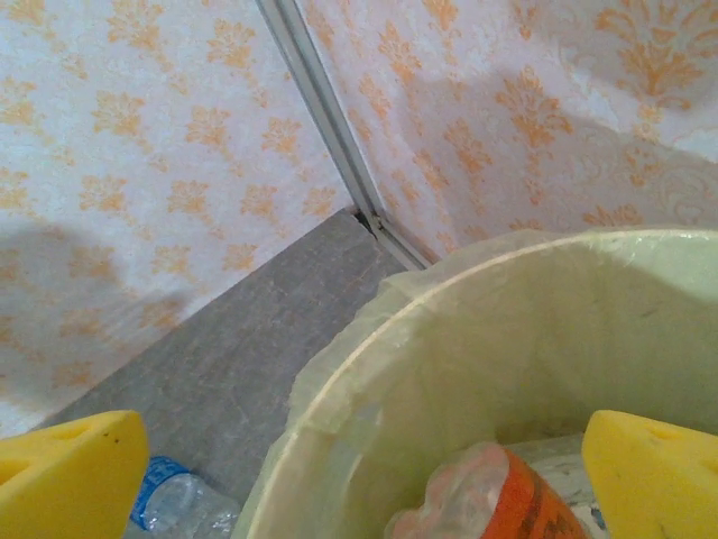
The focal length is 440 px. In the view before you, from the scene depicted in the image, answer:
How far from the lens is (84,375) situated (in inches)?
24.55

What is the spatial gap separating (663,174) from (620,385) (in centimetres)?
11.2

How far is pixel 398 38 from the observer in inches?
13.08

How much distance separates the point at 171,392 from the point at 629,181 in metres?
0.57

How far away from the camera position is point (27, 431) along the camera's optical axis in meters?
0.63

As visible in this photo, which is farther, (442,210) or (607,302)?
(442,210)

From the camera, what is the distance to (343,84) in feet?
1.64

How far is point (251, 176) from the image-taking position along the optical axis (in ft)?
1.92

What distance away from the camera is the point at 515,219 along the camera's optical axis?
0.35 metres

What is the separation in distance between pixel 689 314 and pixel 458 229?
30.0 cm

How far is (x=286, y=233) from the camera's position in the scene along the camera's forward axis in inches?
26.14

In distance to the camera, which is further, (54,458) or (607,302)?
(607,302)

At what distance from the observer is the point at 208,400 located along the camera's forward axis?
55.4 centimetres

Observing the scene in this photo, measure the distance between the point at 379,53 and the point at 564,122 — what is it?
7.75 inches

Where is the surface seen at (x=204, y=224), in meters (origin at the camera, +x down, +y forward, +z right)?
(-0.056, 0.589, -0.214)

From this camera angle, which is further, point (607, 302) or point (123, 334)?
point (123, 334)

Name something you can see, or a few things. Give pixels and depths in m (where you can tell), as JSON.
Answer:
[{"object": "blue-labelled bottle", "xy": [169, 505], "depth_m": 0.440}, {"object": "bin", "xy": [370, 337], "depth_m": 0.178}, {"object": "orange-labelled bottle", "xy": [527, 510]}]

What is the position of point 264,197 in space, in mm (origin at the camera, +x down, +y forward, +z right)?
(-96, 611, -139)
